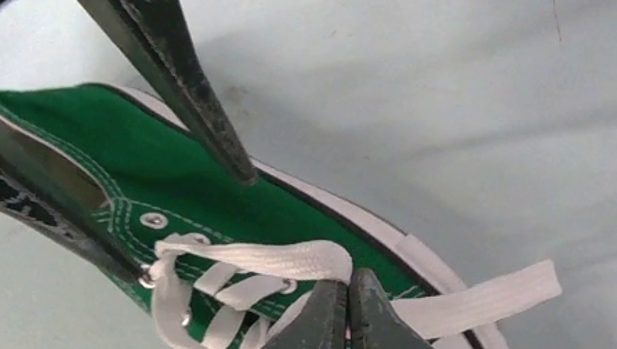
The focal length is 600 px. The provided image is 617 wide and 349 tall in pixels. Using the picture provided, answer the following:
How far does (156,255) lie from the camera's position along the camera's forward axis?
0.689 ft

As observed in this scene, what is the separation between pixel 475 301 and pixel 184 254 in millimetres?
101

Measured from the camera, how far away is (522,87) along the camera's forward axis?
0.23 meters

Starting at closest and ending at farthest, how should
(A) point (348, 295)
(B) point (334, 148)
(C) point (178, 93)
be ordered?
(A) point (348, 295)
(C) point (178, 93)
(B) point (334, 148)

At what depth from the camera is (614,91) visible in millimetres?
216

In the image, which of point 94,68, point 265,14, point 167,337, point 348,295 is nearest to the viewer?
point 348,295

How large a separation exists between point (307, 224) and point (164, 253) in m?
0.05

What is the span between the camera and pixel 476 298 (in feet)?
0.64

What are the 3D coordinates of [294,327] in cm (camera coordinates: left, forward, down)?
(0.2, 10.3, 2.7)

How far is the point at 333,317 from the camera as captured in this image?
0.11m

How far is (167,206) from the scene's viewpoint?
22.7 centimetres

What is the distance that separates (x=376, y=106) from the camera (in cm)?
25.3

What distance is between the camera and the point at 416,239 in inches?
8.87

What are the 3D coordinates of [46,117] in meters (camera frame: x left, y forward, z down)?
(0.108, 0.255, -0.023)

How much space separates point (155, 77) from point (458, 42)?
141mm

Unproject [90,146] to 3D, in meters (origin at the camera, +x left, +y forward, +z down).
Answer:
(0.087, 0.246, -0.011)

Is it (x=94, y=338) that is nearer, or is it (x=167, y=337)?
(x=167, y=337)

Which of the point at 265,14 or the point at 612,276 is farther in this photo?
the point at 265,14

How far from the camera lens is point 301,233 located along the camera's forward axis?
222 millimetres

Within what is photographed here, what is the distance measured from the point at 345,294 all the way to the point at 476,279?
0.12m

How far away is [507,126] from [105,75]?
0.662 feet

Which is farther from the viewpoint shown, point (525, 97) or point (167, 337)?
point (525, 97)

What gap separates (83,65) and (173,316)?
6.75 inches
